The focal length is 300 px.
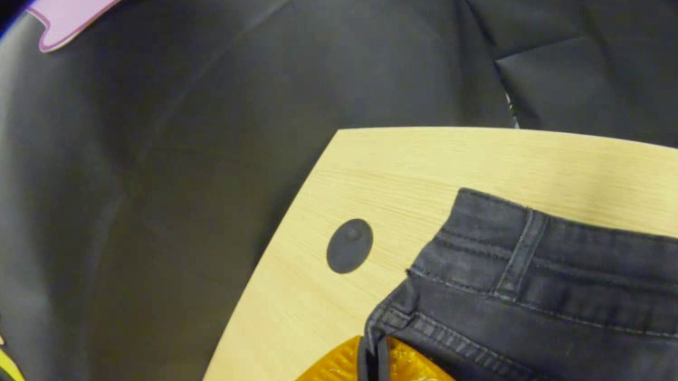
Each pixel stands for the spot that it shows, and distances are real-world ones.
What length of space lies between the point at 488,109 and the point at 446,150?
1.248 ft

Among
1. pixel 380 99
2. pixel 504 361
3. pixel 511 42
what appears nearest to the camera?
pixel 504 361

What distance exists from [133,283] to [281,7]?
1.348 feet

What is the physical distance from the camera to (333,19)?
33.7 cm

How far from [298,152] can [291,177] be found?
0.04m

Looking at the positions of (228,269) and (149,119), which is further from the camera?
(228,269)

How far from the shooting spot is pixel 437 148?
243 millimetres

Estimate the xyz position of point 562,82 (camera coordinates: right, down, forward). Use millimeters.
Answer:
(480, -294, 462)

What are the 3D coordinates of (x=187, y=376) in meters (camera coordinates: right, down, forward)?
(-0.232, 0.291, 0.293)

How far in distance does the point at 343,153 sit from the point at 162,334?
34.8 cm

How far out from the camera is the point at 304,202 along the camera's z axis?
35.7 centimetres

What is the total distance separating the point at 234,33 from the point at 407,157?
0.864ft

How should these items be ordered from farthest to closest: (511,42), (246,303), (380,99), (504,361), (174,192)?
(511,42) → (380,99) → (246,303) → (174,192) → (504,361)

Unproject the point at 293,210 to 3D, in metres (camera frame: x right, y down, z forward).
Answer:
(-0.058, 0.028, 0.365)

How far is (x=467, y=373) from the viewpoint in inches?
4.18

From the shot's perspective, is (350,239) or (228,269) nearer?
(350,239)

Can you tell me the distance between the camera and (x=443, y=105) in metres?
0.42

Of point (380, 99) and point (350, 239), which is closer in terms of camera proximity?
point (350, 239)

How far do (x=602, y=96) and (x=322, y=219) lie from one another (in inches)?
27.36

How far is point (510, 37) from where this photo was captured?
43.9 cm

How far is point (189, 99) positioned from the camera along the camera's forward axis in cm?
27.2

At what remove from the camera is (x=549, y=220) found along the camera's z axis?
0.13 m

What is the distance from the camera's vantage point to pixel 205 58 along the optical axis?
271 millimetres
